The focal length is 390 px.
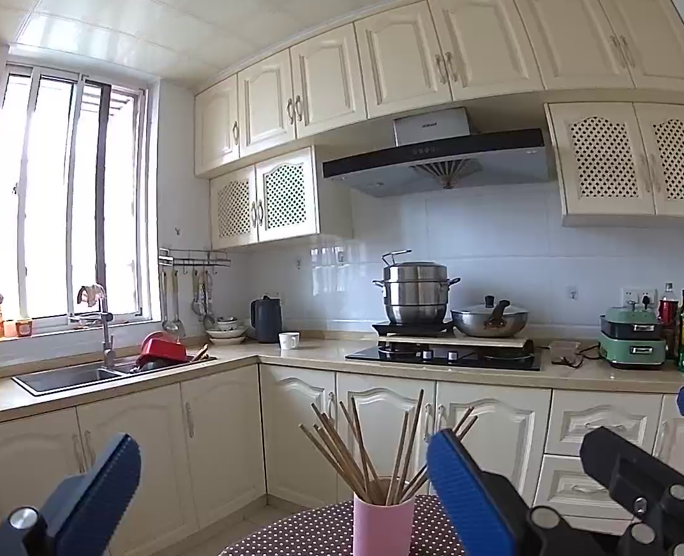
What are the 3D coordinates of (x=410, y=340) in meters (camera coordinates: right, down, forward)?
(0.290, 0.255, 1.621)

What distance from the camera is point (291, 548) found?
1.646 feet

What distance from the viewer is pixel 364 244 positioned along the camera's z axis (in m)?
2.26

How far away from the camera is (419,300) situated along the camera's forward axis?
5.534 ft

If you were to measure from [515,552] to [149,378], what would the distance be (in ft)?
5.14

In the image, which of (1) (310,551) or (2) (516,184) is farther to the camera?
(2) (516,184)

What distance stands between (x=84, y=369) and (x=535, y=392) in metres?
1.90

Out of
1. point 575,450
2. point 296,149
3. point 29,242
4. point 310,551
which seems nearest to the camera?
point 310,551

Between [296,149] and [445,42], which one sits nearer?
[445,42]

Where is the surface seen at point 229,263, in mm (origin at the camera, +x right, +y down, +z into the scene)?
(-763, -109, 2614)

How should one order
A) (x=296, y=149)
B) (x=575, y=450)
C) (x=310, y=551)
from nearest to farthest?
(x=310, y=551) → (x=575, y=450) → (x=296, y=149)

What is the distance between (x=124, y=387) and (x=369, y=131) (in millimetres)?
1588

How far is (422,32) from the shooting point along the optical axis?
1577 millimetres

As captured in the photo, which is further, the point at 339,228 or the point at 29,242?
the point at 339,228

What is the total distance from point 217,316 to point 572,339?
7.005 ft

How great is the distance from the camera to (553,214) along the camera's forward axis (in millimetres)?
1774

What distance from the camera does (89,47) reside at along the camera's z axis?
160.1cm

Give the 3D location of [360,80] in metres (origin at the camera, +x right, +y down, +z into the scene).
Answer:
(0.115, -0.950, 1.729)

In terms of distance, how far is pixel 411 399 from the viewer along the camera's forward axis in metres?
1.47

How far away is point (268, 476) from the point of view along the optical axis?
6.179ft

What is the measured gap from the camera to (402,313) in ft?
5.62

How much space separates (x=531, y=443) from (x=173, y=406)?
56.35 inches

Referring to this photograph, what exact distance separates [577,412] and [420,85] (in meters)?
1.45
